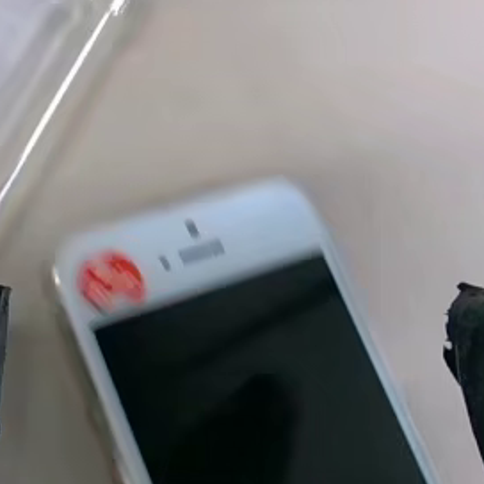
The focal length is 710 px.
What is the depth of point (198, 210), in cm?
13.3
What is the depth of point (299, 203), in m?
0.14
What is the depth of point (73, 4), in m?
0.14
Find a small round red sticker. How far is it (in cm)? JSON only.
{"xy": [111, 278], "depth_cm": 12.1}
